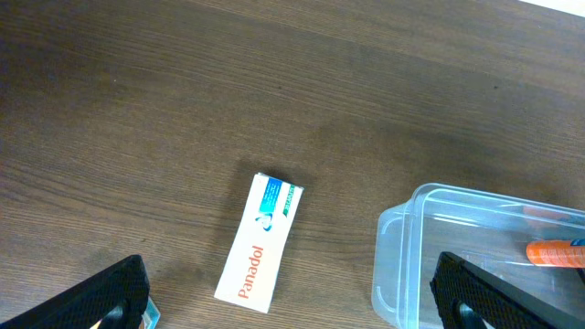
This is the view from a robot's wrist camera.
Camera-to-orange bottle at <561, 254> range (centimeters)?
Estimated at 30.4 centimetres.

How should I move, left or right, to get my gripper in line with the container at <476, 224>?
Confirmed: right.

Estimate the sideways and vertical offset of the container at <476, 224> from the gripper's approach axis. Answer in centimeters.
Go 21.5 centimetres to the right and 14.2 centimetres down.

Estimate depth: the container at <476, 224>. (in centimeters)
The depth is 34.5 centimetres.

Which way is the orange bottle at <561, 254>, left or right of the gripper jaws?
That's right.

